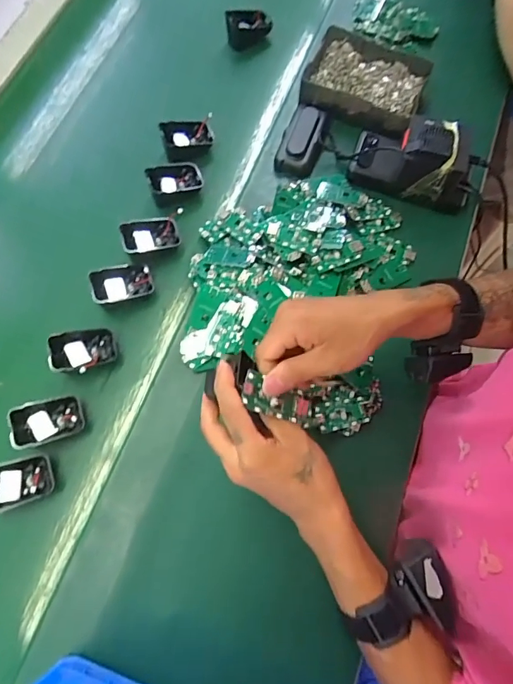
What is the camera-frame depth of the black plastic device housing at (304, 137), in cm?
60.0
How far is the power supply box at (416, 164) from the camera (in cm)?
56.8
